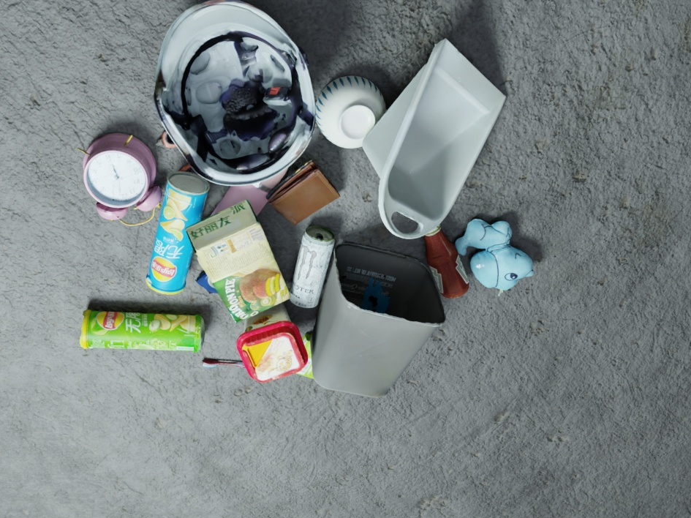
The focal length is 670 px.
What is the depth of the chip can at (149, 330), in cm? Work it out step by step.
Edge pixels: (81, 329), (202, 333)
True size across the line of sight ~ 22.7 cm
Size in pixels = sqrt((202 - 81)**2 + (333 - 329)**2) = 121 px
Distance from the camera = focal length * true size / size in pixels = 670 * 22.7 / 121 = 125.7 cm
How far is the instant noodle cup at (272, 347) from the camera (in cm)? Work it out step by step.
Edge pixels: (257, 314), (286, 376)
True size across the line of sight ~ 12.8 cm
Size in pixels = sqrt((286 - 257)**2 + (376 - 314)**2) = 68 px
Distance from the camera = focal length * true size / size in pixels = 670 * 12.8 / 68 = 126.1 cm
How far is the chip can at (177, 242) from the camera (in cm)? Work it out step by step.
Edge pixels: (191, 172), (161, 293)
True size across the line of sight ~ 21.3 cm
Size in pixels = sqrt((191 - 161)**2 + (293 - 172)**2) = 125 px
Distance from the camera = focal length * true size / size in pixels = 670 * 21.3 / 125 = 114.2 cm
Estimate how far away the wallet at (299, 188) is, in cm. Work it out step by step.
Edge pixels: (276, 211), (323, 173)
True size across the line of sight ~ 10.3 cm
Size in pixels = sqrt((323 - 276)**2 + (211 - 173)**2) = 60 px
Distance from the camera = focal length * true size / size in pixels = 670 * 10.3 / 60 = 115.0 cm
